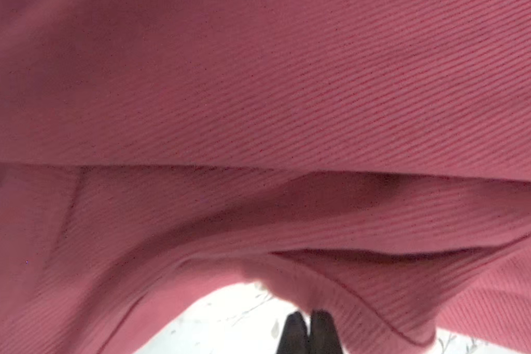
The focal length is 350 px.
Q: Looking down the gripper's axis, how far ahead of the tips is the ribbed cloth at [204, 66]? Reply in plain English.
A: The forward distance from the fingertips along the gripper's pointing direction to the ribbed cloth is 3.2cm.
Q: From the gripper's perspective, how far above or below its aim is the ribbed cloth? Reply in plain English.
A: Seen from the wrist camera, the ribbed cloth sits off the gripper axis vertically, at 6.0cm up.
Q: am i left of the ribbed cloth
A: No
